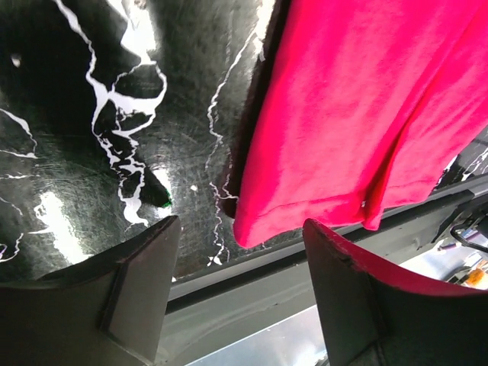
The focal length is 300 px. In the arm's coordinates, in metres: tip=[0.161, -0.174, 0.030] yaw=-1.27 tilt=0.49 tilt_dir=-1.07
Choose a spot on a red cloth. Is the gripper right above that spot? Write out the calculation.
Red cloth: at (375, 99)
Going straight down, the gripper lands at: (222, 194)
Gap right in the image ≈ 0.086 m
Gap up in the image ≈ 0.041 m
Image right, in the arm's axes = (cos(yaw), sin(yaw)) = (cos(-1.27), sin(-1.27)) = (0.296, -0.955)
Image up, in the arm's axes = (-sin(yaw), cos(yaw)) = (0.955, 0.296)
Move = gap right * image right + gap up * image up = 0.086 * (0.296, -0.955) + 0.041 * (0.955, 0.296) = (0.065, -0.070) m
New position = tip + move = (0.161, -0.174) + (0.065, -0.070) = (0.226, -0.244) m
Distance to move = sqrt(0.065^2 + (-0.070)^2) = 0.096 m
Lined up (within 0.02 m)? 0.096 >= 0.02, so no
